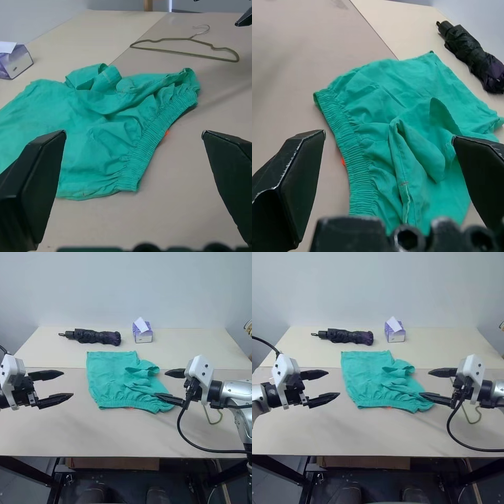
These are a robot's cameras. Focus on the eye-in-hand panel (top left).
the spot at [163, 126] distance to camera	313 mm
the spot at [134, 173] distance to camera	261 mm
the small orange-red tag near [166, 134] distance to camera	320 mm
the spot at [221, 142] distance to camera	88 mm
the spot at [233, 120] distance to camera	320 mm
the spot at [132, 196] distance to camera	255 mm
